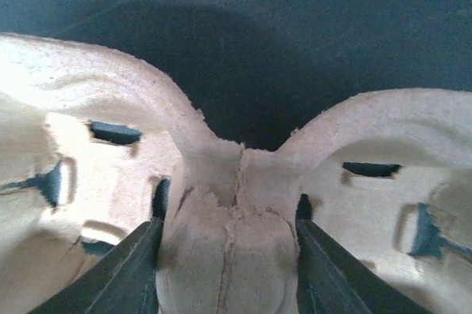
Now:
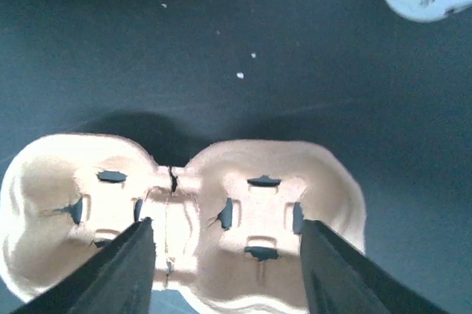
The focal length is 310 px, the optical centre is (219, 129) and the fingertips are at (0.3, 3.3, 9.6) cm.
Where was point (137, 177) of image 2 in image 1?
[163, 140]
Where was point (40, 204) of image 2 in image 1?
out of view
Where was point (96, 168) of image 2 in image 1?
[83, 115]
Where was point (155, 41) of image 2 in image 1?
out of view
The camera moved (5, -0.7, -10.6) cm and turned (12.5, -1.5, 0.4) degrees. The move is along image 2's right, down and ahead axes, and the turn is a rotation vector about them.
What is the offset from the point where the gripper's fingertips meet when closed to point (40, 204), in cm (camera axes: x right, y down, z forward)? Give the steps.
Match in image 1: out of view, so can't triangulate
Depth ≈ 20.2 cm
Right of the camera ≈ -11.8 cm
Down from the camera ≈ 5.0 cm
Offset = (right, down, depth) - fingertips = (-11.8, 5.0, 20.2) - (0.3, 3.3, 9.6) = (-12.1, 1.7, 10.6) cm
Between the fingers? no
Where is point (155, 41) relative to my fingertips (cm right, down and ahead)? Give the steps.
Match in image 1: out of view, so can't triangulate
Depth ≈ 23.2 cm
Right of the camera = (x - centre x) * depth / focal length = (155 - 219) * 23.2 / 310 = -4.8 cm
Down from the camera = (y - centre y) * depth / focal length = (41 - 129) * 23.2 / 310 = -6.6 cm
Offset = (right, down, depth) - fingertips = (-4.8, -6.6, 23.2) - (0.3, 3.3, 9.6) = (-5.1, -9.9, 13.6) cm
Between the fingers? no
